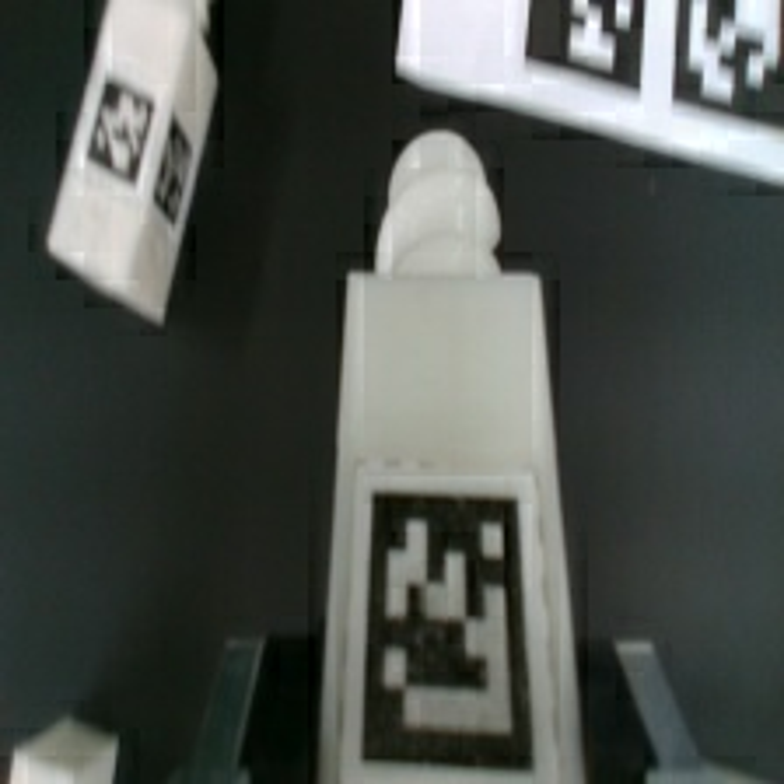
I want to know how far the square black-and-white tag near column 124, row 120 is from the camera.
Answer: 19.9cm
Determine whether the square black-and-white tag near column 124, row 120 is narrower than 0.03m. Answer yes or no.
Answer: yes
